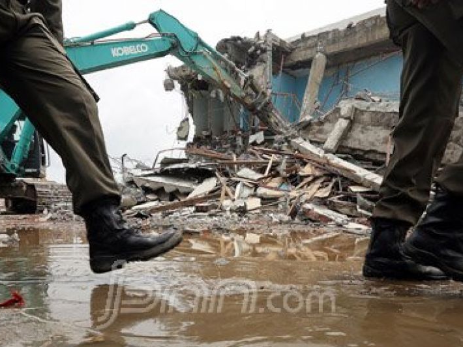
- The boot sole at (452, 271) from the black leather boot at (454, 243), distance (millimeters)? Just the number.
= 78
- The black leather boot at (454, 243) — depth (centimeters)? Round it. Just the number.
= 139
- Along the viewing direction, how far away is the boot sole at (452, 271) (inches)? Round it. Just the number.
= 54
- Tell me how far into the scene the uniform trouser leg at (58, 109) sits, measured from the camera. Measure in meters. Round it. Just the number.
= 1.43
